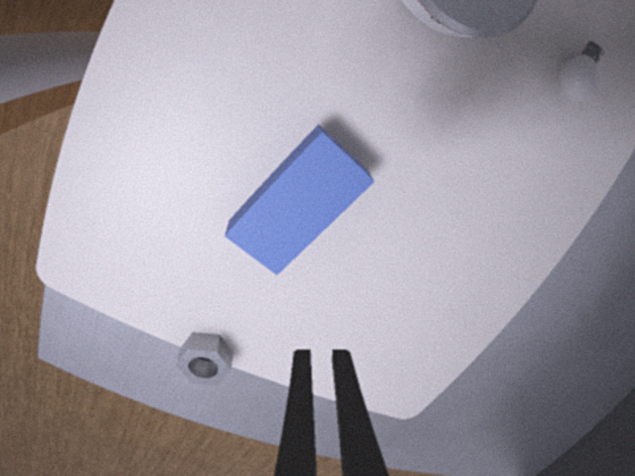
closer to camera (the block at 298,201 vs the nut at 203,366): the block
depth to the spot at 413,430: 0.39 m
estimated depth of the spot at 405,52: 0.22 m
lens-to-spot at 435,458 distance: 0.43 m
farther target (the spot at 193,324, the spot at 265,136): the spot at 193,324
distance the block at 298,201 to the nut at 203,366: 0.17 m
